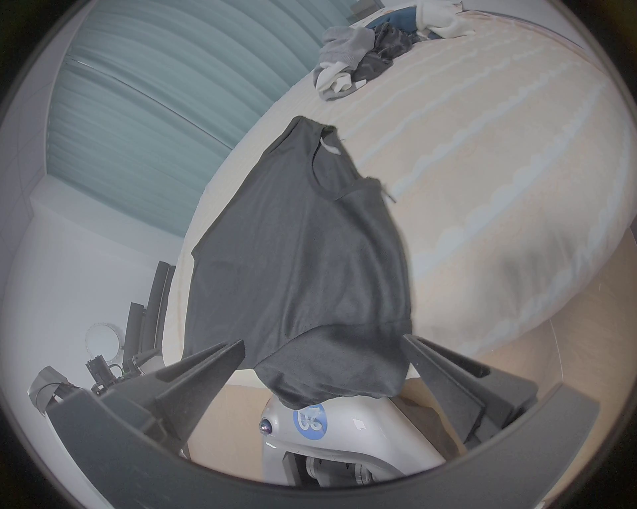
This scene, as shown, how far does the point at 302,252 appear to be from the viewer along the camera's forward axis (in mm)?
197

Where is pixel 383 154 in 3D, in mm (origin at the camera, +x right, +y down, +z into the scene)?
(77, -118, 178)

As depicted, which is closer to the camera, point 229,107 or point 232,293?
point 232,293

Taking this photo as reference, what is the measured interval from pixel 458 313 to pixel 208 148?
2.002 metres

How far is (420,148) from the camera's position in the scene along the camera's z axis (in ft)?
0.480

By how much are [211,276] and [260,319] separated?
0.254 metres

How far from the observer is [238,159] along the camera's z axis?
0.731 m

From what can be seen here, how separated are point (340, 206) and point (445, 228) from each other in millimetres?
105

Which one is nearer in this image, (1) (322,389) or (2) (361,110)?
(1) (322,389)

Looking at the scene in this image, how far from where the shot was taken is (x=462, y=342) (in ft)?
0.285

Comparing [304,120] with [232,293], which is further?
[304,120]

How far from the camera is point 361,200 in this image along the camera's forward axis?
156mm

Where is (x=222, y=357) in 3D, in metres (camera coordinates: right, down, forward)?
(-0.047, 0.051, 0.070)

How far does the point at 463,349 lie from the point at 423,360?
0.186 ft

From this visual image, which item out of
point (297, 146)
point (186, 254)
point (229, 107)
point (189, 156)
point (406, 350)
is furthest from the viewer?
point (189, 156)

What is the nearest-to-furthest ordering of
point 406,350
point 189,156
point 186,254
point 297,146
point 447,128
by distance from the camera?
point 406,350 → point 447,128 → point 297,146 → point 186,254 → point 189,156

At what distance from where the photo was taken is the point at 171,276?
182.7 cm

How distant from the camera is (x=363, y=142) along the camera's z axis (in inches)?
8.14

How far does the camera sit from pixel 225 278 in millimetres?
317

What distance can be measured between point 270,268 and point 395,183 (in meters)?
0.184

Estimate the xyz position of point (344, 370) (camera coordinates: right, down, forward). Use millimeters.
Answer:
(22, 95, 124)

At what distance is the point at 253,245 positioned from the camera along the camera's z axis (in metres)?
0.285

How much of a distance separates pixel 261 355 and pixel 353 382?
116mm
